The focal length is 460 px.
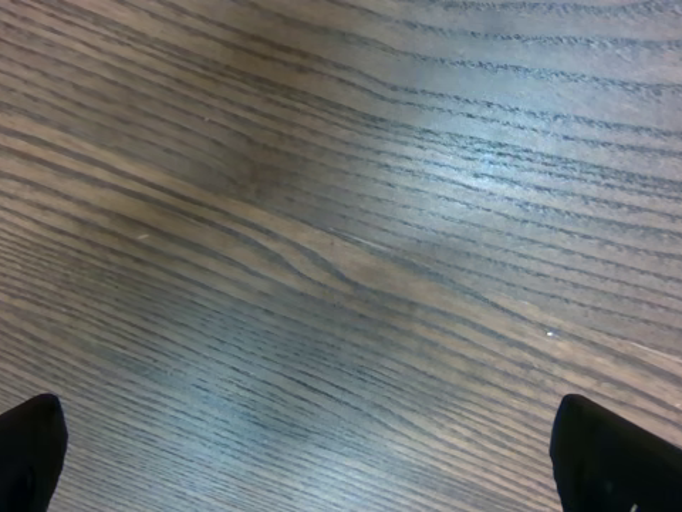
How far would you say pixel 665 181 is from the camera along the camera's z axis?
155mm

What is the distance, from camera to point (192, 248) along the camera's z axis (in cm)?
16.1

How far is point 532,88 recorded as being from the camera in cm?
14.9

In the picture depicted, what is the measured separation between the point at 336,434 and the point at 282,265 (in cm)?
6.9

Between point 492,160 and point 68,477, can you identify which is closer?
point 492,160

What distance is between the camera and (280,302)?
165 mm

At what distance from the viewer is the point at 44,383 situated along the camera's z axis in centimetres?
17.3

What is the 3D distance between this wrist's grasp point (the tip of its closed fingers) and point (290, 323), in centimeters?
7.3

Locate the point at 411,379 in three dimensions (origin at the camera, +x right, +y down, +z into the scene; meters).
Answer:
(0.025, 0.045, 0.171)

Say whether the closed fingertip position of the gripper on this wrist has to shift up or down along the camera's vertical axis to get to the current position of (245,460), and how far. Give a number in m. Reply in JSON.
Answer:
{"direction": "down", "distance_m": 0.047}

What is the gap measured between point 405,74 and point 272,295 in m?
0.086

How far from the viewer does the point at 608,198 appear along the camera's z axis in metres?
0.156

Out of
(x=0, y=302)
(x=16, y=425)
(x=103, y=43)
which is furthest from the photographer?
(x=0, y=302)

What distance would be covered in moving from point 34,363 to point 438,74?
0.598 ft

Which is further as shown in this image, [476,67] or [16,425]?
[476,67]

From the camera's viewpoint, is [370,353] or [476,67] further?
[370,353]

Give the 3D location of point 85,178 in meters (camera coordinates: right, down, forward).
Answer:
(-0.090, -0.027, 0.155)

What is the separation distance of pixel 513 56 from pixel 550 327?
0.091 meters

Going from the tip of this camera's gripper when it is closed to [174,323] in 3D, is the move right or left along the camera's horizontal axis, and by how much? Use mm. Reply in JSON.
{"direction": "left", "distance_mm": 53}

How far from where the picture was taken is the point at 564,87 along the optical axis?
149 mm

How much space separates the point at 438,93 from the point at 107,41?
0.109 meters

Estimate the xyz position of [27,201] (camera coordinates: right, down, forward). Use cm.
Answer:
(-11.3, -2.0, 15.7)

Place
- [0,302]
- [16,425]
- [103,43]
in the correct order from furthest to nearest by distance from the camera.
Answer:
1. [0,302]
2. [103,43]
3. [16,425]

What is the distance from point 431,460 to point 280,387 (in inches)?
2.52

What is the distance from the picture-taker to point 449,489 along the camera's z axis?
0.595 feet

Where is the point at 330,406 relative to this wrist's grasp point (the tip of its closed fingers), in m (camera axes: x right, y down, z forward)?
(0.005, 0.022, 0.079)

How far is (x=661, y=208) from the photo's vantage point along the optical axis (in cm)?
15.7
